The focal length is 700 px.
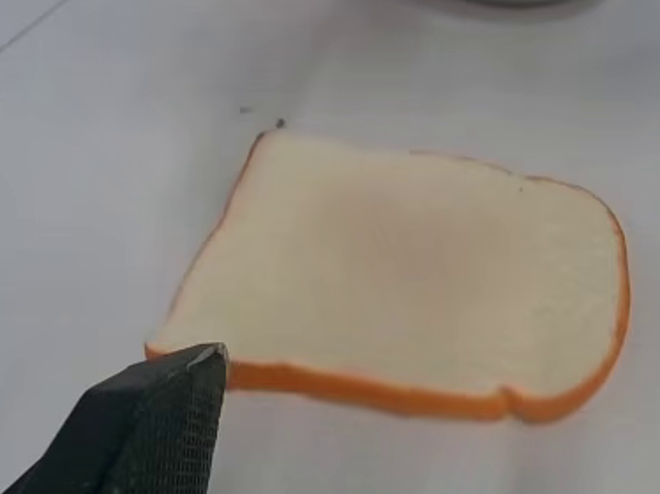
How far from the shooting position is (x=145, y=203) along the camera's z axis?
258mm

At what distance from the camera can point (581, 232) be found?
22.7 cm

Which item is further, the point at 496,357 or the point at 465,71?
the point at 465,71

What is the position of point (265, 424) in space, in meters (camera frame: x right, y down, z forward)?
(-0.017, 0.049, 0.192)

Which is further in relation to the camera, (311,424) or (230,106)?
(230,106)

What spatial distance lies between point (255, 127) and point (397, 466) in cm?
16.0

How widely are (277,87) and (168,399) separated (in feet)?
0.81

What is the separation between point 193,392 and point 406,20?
0.30 m

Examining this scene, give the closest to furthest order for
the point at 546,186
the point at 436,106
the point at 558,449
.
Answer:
1. the point at 558,449
2. the point at 546,186
3. the point at 436,106

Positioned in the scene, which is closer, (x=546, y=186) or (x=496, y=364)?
(x=496, y=364)

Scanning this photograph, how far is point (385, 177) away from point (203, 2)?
0.580ft

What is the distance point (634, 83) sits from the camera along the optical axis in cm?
30.8

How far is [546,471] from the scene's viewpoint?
6.96 inches

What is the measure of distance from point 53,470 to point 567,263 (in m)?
0.18

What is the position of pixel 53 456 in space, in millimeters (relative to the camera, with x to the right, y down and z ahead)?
(-27, 21, 70)

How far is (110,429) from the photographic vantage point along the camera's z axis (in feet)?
0.23

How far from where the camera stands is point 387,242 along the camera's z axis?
0.754ft

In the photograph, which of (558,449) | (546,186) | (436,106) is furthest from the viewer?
(436,106)

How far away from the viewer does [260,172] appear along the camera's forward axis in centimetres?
25.1

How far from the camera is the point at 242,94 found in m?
0.31

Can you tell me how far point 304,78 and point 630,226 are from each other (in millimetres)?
156

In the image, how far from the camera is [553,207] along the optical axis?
0.770ft

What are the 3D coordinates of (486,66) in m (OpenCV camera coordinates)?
(0.072, -0.083, 0.321)
